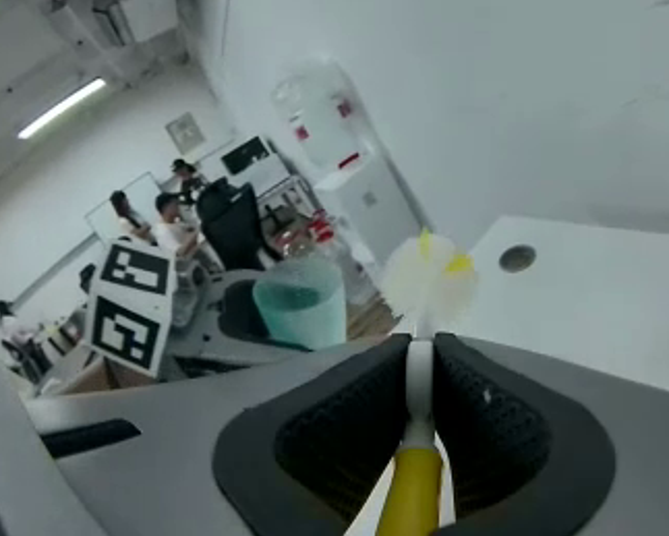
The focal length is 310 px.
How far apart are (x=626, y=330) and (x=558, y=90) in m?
0.50

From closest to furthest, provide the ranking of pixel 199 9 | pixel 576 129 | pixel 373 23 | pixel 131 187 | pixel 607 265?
pixel 607 265, pixel 576 129, pixel 373 23, pixel 199 9, pixel 131 187

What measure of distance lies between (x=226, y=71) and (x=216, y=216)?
6.771 feet

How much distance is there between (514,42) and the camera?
1.525 ft

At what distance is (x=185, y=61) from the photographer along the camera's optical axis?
413.9cm

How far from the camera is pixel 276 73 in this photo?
173.3cm

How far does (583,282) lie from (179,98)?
5.42 meters

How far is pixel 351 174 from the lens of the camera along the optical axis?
4.145ft

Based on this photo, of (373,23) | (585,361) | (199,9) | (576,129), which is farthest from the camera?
(199,9)

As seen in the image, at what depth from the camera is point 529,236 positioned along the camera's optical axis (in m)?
0.50

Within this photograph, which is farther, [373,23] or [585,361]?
[373,23]

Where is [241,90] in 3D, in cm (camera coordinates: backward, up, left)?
(-271.7, 161.6, 96.5)

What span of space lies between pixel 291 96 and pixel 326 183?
1.285ft

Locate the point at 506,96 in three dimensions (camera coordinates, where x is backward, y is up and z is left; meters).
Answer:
(-0.582, 0.395, -0.393)

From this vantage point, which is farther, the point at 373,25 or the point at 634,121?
the point at 373,25

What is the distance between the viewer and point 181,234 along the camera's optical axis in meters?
3.03

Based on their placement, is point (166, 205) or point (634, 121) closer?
point (634, 121)

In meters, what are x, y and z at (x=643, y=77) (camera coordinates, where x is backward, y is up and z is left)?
(-0.297, 0.301, -0.514)

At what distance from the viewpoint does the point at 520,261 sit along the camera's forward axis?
47.0cm

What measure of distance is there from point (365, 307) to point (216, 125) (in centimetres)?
411.2

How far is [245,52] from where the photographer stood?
200.7 centimetres

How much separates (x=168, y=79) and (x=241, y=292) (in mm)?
5326

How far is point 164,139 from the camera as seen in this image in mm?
4391
